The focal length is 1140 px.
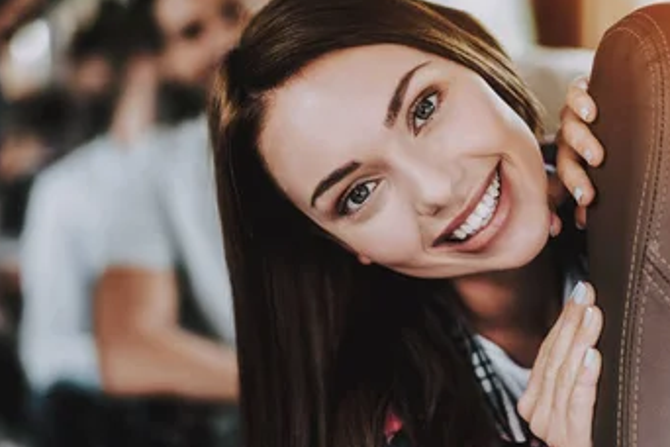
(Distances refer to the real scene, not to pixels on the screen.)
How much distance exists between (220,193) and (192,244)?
4.55 feet

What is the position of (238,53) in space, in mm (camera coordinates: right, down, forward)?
(-121, -212, 1432)

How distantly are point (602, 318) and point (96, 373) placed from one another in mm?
2218

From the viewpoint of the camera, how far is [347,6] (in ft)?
4.46

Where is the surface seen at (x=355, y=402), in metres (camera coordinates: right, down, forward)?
(0.03, 0.23, 1.44)

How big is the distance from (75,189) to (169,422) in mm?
687

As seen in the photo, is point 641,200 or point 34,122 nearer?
point 641,200

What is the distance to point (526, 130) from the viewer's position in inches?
51.6

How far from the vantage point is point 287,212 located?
146 centimetres

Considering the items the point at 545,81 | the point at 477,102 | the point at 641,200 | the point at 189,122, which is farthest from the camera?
the point at 189,122

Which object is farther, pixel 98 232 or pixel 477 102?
pixel 98 232

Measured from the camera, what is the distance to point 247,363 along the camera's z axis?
149cm

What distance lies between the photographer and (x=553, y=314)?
1.54 m

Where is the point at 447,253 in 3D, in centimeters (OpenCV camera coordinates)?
(13, 3, 130)

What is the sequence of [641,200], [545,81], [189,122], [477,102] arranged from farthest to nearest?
[189,122], [545,81], [477,102], [641,200]

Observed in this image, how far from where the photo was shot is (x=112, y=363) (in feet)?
9.79

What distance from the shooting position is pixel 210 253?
2.84 m

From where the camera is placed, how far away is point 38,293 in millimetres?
3151

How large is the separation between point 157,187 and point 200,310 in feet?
1.09

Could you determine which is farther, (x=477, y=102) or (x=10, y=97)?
(x=10, y=97)

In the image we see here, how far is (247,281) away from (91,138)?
1.85 meters

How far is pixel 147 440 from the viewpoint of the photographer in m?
3.10

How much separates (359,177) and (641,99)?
429mm
